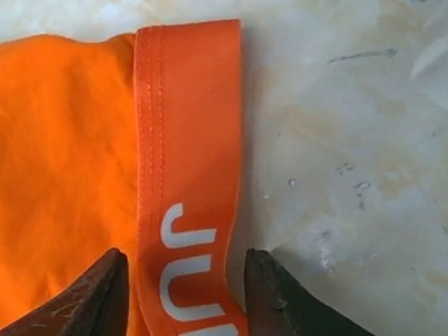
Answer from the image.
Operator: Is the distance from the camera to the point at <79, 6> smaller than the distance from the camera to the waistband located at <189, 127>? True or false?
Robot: false
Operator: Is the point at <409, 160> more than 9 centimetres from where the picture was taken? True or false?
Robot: true
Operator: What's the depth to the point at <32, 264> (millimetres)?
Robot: I'd say 165 millimetres.
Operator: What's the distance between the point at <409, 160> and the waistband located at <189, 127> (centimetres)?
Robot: It comes to 5.9 centimetres.
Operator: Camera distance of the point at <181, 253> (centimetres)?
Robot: That's 14.8 centimetres.
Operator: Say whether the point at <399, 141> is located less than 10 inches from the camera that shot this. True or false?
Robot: true
